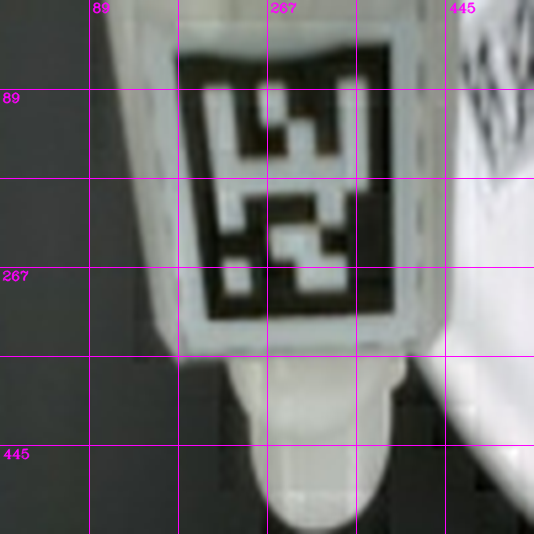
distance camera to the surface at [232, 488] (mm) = 221
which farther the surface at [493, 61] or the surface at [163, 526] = surface at [163, 526]
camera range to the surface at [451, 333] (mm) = 191
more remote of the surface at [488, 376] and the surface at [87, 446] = surface at [87, 446]
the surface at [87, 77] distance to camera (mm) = 220
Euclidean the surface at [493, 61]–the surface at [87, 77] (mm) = 103
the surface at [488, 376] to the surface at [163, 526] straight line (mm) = 90
